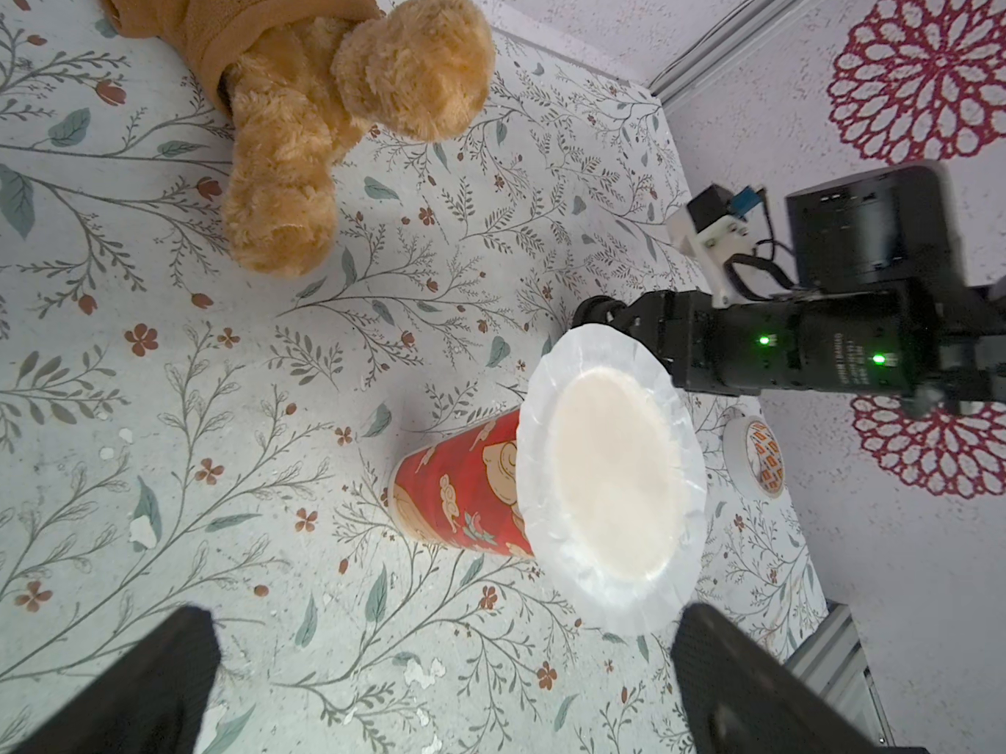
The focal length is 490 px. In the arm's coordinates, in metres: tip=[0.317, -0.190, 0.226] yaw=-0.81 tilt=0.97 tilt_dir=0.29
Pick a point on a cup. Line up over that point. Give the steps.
Cup: at (457, 485)
Spot straight below the gripper: (230, 580)
Error right in the image: about 0.088 m
Error up in the image: about 0.043 m
Image right, in the arm's axes = (cos(yaw), sin(yaw)) = (cos(-0.81), sin(-0.81)) = (0.689, -0.724)
Image up, in the arm's axes = (-sin(yaw), cos(yaw)) = (0.724, 0.689)
Move = error right * image right + error up * image up = 0.088 * (0.689, -0.724) + 0.043 * (0.724, 0.689) = (0.092, -0.034) m
Goal = tip + move = (0.317, -0.190) + (0.092, -0.034) = (0.409, -0.224) m
Length of the move = sqrt(0.092^2 + (-0.034)^2) = 0.098 m
Lined up before moving (within 0.02 m)? 0.098 >= 0.02, so no
